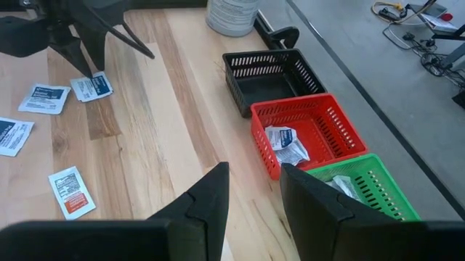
### So is the black bin seen at x=270, y=75 left of the fingers, or right of them?
From what I can see, right.

### Report the horizontal and vertical correction that brings the gripper in line with the green bin seen at x=380, y=193. I need it in m.
0.201 metres right and 0.147 metres down in the gripper's own frame.

### how far in front of the tool tip is the black bin seen at x=270, y=75, along the approach
I need it in m.
Roughly 0.374 metres ahead of the tips.

### how far is the red-printed packet in front of gripper along the direction its pointing
I need it in m.
Close to 0.130 metres.

### left/right distance from the fingertips to the red-printed packet
I need it in m.
0.194 metres left, roughly.

